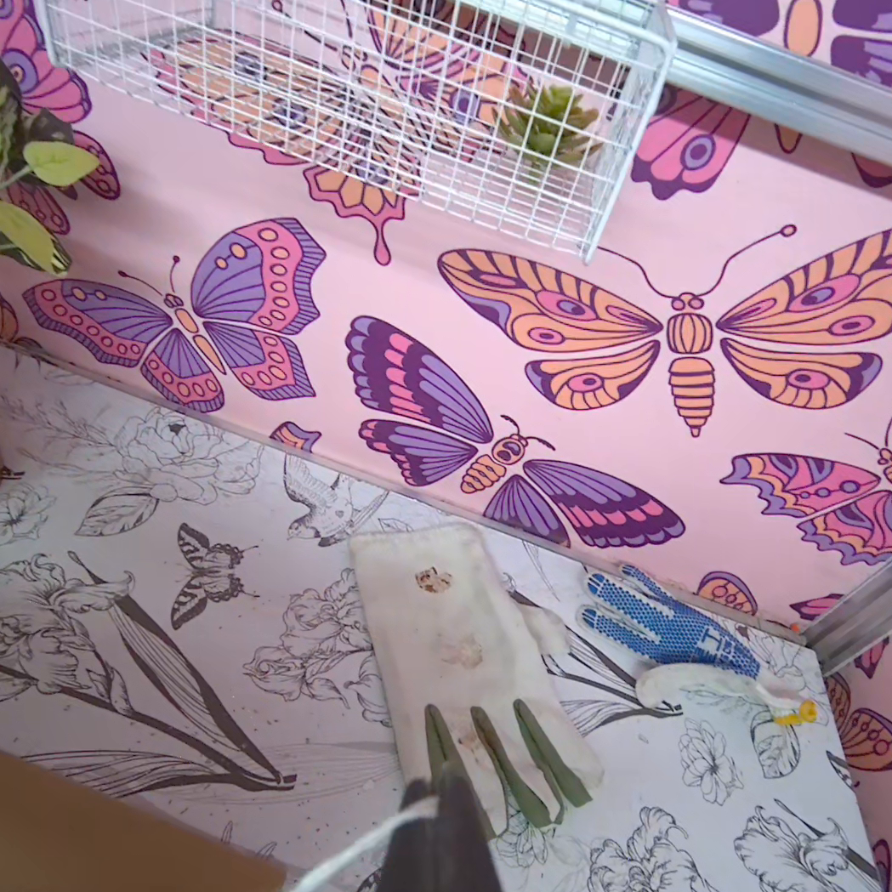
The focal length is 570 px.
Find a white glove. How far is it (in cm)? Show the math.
Position in the image: (474, 707)
Endpoints: (442, 526), (507, 788)
Span in the image = sqrt((507 - 442)^2 + (788 - 526)^2) = 270 px
Real span: about 22.3 cm
Distance from the camera = focal length * real span / span in the image = 570 * 22.3 / 270 = 47.1 cm
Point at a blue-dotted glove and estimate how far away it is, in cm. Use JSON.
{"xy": [639, 615], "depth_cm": 54.7}
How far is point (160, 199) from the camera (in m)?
0.486
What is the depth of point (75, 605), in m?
0.434
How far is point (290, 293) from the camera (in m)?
0.514
